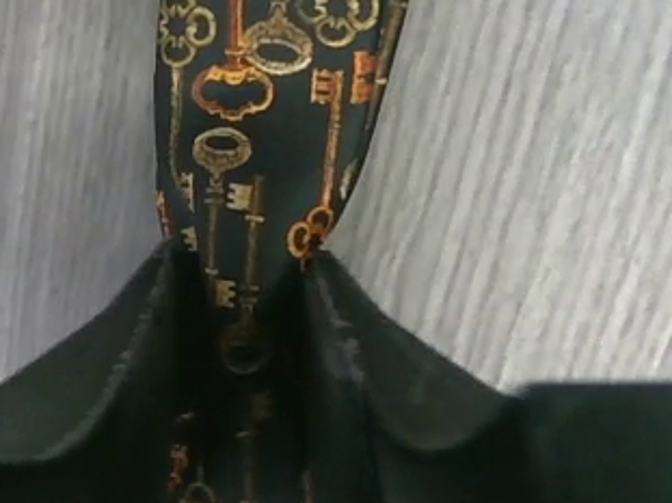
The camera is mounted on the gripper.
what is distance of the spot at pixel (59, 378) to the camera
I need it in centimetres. 8.8 cm
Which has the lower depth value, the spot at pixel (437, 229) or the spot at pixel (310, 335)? The spot at pixel (310, 335)
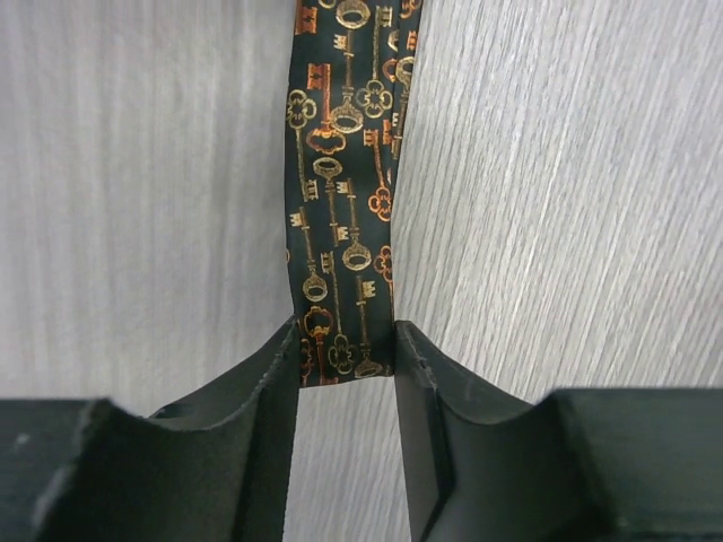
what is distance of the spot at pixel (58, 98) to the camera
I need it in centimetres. 16.8 cm
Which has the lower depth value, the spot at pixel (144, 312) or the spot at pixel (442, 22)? The spot at pixel (442, 22)
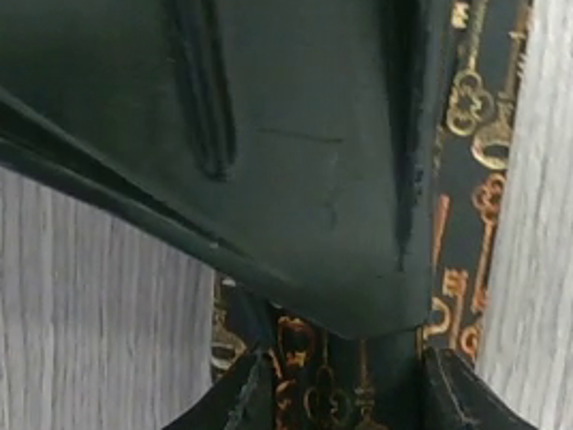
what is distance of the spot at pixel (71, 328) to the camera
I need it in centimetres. 19.2 cm
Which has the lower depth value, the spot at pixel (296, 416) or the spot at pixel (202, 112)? The spot at pixel (202, 112)
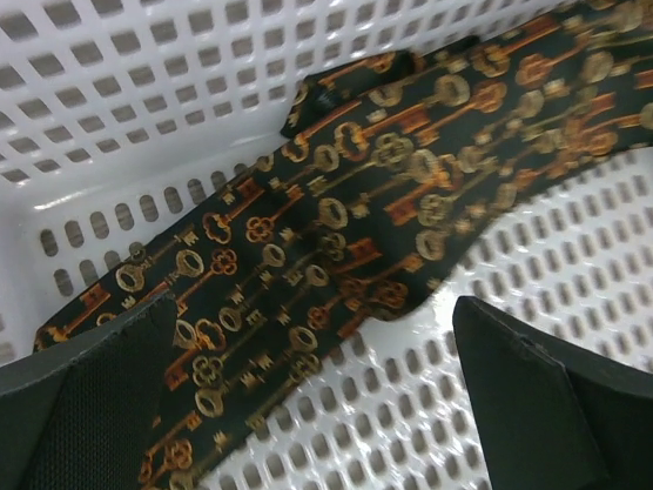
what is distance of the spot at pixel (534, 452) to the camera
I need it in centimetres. 9.6 cm
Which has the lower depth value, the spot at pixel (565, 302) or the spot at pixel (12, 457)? The spot at pixel (12, 457)
